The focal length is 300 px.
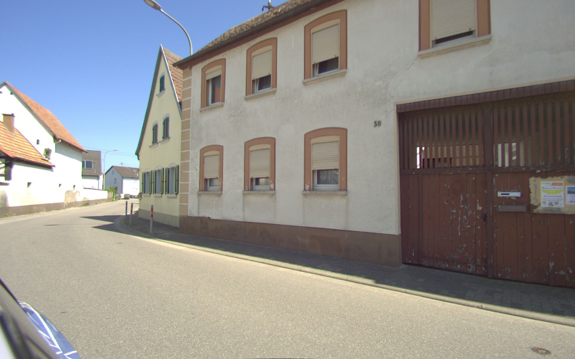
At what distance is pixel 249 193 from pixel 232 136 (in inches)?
73.6

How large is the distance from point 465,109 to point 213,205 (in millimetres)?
7209

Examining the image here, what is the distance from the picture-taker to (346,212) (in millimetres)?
6747

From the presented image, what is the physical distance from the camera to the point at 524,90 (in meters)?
4.94

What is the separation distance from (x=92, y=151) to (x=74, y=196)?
33.5 metres

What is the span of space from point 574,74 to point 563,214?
2.13 meters

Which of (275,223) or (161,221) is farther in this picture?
(161,221)

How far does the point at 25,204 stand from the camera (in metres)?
19.2

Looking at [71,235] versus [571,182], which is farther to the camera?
[71,235]

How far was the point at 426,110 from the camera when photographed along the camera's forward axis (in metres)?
6.14

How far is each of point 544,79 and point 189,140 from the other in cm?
938

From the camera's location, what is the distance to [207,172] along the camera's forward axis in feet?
32.3

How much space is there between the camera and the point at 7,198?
1719 cm

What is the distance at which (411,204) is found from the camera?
20.6ft

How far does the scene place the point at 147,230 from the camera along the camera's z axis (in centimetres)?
1147

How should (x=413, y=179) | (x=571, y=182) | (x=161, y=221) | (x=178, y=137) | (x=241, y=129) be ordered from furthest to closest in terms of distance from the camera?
(x=161, y=221)
(x=178, y=137)
(x=241, y=129)
(x=413, y=179)
(x=571, y=182)

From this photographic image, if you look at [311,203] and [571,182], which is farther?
[311,203]

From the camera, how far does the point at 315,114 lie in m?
7.36

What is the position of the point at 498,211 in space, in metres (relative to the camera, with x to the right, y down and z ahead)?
(3.82, 0.56, 5.29)

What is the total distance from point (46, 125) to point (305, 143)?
24.8m

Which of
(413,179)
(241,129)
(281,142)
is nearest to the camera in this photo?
(413,179)

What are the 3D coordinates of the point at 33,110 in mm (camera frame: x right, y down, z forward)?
(-19579, -5182, 23418)

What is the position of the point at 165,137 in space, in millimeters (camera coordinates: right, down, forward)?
(-5751, -1947, 14600)
